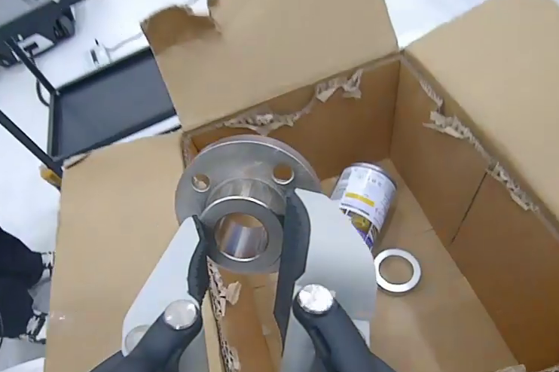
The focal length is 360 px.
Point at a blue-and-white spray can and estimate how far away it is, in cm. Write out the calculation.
Pixel: (365, 193)
Opposite edges: (346, 168), (385, 220)
Size in pixels = √((385 - 346)² + (220 - 168)²) = 65 px
True size ≈ 7.3 cm
Distance from the camera = focal length × true size / size in pixels = 360 × 7.3 / 65 = 40.4 cm
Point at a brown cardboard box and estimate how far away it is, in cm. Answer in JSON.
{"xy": [536, 107], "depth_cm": 26.6}
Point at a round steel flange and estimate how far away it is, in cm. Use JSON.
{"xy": [243, 174], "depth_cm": 13.0}
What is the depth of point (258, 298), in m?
0.414
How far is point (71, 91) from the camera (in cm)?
105.7
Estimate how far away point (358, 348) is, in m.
0.076
